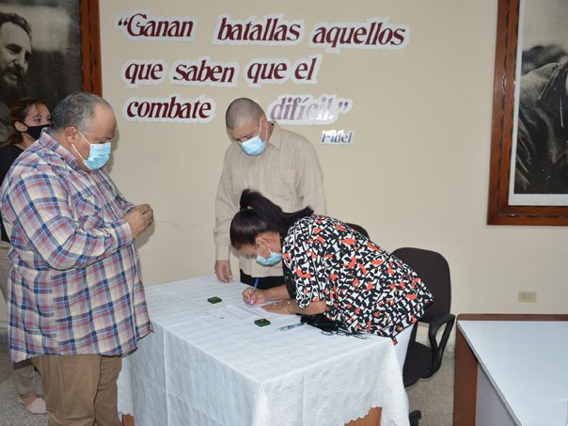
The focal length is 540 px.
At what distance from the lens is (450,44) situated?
11.2 ft

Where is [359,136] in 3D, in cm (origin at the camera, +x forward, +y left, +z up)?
(356, -50, 50)

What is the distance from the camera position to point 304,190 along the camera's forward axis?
9.07ft

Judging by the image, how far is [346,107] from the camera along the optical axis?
3.53 m

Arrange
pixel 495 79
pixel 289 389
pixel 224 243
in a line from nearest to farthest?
pixel 289 389, pixel 224 243, pixel 495 79

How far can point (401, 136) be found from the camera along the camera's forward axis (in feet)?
11.6

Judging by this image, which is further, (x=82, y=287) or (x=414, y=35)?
(x=414, y=35)

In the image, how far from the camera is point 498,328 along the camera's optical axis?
2.31 metres

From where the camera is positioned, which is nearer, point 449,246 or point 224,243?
point 224,243

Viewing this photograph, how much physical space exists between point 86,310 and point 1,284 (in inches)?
53.3

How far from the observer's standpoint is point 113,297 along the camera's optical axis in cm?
187

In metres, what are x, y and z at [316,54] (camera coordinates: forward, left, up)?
(3.49, -0.21, 1.02)

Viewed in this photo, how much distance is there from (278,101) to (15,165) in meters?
2.10

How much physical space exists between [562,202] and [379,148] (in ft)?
4.00

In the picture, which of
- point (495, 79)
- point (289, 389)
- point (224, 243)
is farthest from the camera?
point (495, 79)

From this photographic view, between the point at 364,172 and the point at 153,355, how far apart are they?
199cm

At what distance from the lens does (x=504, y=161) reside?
346 cm

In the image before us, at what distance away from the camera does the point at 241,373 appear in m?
1.68

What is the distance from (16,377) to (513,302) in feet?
10.1

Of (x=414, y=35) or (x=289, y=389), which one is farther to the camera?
(x=414, y=35)

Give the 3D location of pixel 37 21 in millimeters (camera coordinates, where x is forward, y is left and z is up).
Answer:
(3594, 1639, 1274)

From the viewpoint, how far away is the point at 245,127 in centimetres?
257

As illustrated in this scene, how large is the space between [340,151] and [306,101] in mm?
403
